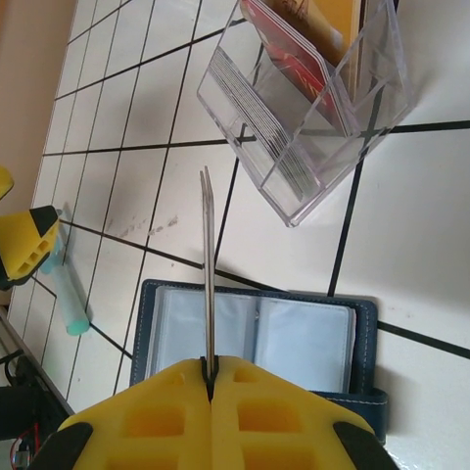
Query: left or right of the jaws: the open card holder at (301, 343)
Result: It's right for the open card holder at (301, 343).
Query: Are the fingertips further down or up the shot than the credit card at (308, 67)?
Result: The fingertips are further down in the shot.
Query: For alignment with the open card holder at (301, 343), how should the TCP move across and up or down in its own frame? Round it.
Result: Move 2 inches right and 3 inches down.
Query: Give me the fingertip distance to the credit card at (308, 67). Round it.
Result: About 6 inches from the credit card at (308, 67).
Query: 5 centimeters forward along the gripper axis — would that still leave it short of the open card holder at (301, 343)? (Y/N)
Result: Y
